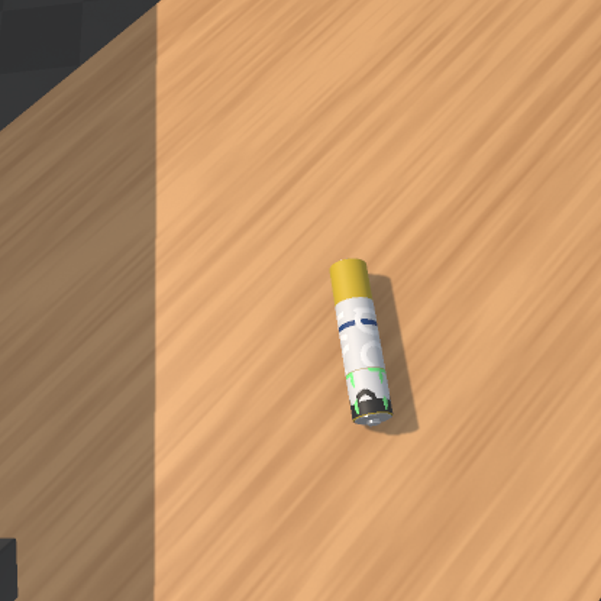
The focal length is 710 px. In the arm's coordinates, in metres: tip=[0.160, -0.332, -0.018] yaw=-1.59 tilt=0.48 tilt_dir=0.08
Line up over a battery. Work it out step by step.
Battery: pixel (359, 342)
Spot straight below the gripper: (353, 581)
Gap right in the picture ≈ 0.002 m
Gap up in the picture ≈ 0.057 m
Picture right, in the arm's axes = (cos(yaw), sin(yaw)) = (cos(-1.59), sin(-1.59)) = (-0.019, -1.000)
Picture up, in the arm's axes = (-sin(yaw), cos(yaw)) = (1.000, -0.019)
Move = gap right × picture right + gap up × picture up = 0.002 × (-0.019, -1.000) + 0.057 × (1.000, -0.019) = (0.057, -0.003) m
Goal = tip + move = (0.160, -0.332) + (0.057, -0.003) = (0.217, -0.335) m
Length of the move = √(0.057² + (-0.003)²) = 0.057 m
Already lined up (within 0.02 m)? 0.057 ≥ 0.02, so no
